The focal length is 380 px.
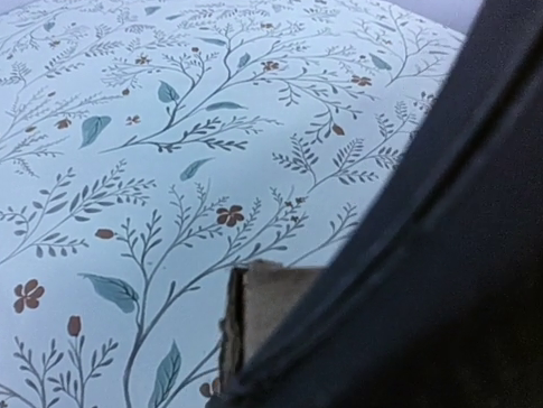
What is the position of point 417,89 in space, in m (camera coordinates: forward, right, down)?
(0.302, 0.126, -0.098)

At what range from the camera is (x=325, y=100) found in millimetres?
269

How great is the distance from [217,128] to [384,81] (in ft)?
0.52

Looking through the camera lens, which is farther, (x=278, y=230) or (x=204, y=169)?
(x=204, y=169)

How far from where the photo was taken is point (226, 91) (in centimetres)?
26.4

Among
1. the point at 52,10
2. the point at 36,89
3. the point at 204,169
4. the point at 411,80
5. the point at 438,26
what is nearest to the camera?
the point at 204,169

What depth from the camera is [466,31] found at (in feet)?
1.52

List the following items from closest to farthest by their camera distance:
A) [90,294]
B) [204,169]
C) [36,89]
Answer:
[90,294] < [204,169] < [36,89]

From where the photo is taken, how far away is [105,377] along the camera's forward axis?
0.13 metres

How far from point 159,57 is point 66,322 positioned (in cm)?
23.2

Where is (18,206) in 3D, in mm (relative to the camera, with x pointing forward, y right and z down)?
(175, -137, 1)

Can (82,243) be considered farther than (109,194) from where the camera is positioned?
No

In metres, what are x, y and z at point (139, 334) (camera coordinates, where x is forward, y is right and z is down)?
(0.141, -0.053, 0.053)

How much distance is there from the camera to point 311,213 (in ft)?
0.64

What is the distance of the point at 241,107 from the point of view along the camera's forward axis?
0.25 metres

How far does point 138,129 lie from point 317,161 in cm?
11.2

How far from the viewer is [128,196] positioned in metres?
0.19

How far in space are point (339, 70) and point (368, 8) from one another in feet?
0.69

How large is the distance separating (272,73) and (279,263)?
0.17 metres

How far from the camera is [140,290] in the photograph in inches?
6.06

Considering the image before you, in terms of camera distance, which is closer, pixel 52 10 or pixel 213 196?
pixel 213 196

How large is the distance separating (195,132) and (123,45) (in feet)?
0.51

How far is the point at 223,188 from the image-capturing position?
200mm
